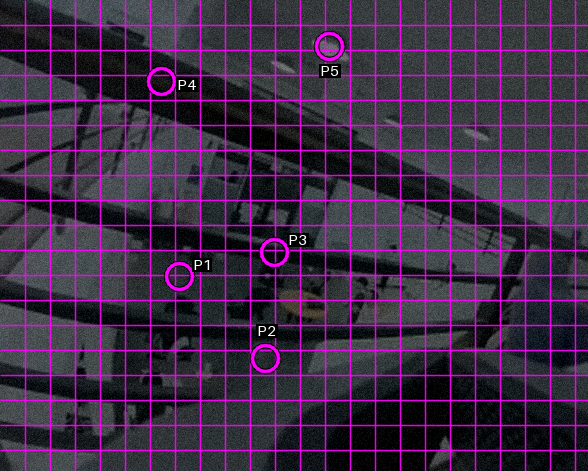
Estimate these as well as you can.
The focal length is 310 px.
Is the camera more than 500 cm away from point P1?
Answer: Yep
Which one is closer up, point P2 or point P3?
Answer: point P3
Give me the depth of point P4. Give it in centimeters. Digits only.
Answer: 47.7
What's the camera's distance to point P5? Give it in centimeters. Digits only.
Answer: 374.9
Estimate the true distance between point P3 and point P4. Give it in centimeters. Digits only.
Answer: 36.8
